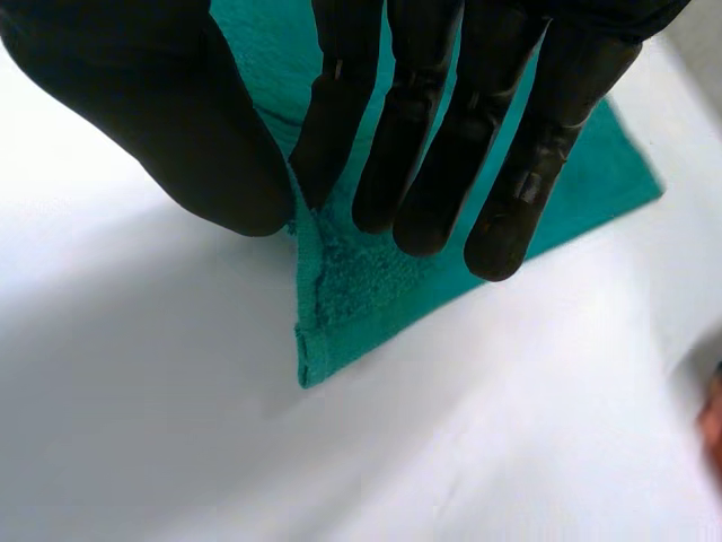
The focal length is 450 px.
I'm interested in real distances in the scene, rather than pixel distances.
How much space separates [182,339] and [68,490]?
55mm

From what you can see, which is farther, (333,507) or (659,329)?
(659,329)

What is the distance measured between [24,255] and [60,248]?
0.034 feet

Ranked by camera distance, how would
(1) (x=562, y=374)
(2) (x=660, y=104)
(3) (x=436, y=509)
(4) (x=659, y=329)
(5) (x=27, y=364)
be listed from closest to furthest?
(5) (x=27, y=364) < (3) (x=436, y=509) < (1) (x=562, y=374) < (4) (x=659, y=329) < (2) (x=660, y=104)

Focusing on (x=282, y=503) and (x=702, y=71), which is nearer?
(x=282, y=503)

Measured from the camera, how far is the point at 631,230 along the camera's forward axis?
1.128 ft

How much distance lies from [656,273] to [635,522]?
0.610 ft

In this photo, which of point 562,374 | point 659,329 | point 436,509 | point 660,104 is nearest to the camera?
point 436,509

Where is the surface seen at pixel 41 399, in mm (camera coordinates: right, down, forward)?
(-97, 41, 136)

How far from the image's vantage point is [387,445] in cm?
18.6

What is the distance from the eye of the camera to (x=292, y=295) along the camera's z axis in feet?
0.63

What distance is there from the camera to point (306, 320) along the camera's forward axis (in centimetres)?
18.2

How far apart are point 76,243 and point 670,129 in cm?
55.7

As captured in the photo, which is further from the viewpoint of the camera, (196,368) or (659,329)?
(659,329)

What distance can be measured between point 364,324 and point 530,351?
4.19 inches

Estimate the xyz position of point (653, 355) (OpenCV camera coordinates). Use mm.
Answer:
(200, 59, 297)

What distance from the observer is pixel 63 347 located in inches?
5.67

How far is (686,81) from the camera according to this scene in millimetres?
556

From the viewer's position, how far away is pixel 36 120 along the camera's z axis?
0.16 m

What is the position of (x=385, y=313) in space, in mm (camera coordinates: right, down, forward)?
(13, 21, 204)

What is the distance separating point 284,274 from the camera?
0.19 m

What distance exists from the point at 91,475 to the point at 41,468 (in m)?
0.01

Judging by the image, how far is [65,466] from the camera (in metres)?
0.13
